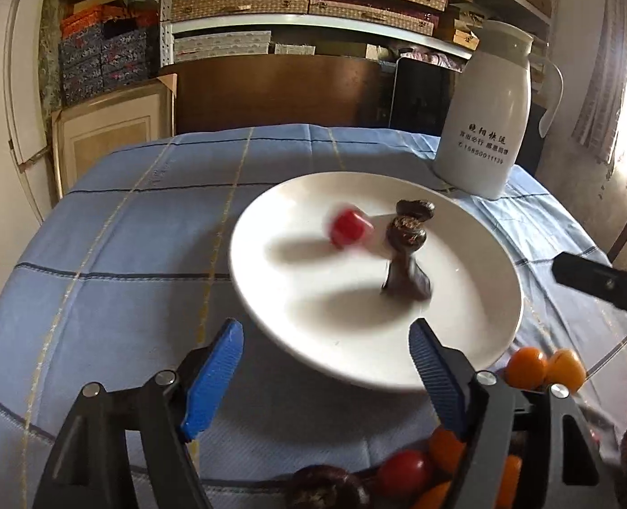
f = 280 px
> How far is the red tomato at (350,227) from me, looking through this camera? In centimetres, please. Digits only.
23.3
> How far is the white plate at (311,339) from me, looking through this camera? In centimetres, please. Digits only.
17.7
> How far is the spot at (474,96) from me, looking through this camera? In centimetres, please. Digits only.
31.1
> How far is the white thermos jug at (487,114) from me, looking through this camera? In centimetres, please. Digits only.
30.9
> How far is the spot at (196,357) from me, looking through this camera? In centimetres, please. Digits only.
8.2
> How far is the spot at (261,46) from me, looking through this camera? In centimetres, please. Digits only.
85.2
